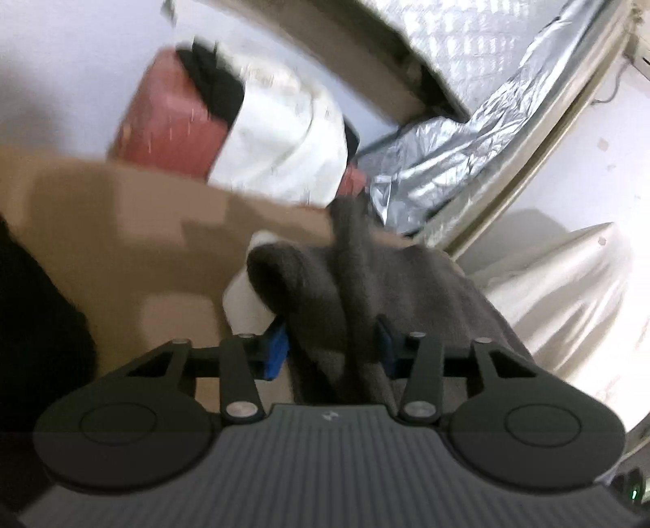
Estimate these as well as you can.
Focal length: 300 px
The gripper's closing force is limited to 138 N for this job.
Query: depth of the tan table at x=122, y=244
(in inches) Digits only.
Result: 7.6
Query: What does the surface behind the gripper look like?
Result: Plain and tan
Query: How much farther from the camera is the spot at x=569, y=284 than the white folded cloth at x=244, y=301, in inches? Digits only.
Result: 22.4
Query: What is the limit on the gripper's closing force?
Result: The closing force is limited to 138 N.
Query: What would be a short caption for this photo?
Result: Gripper holding a dark grey cloth
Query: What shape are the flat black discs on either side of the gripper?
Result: Round
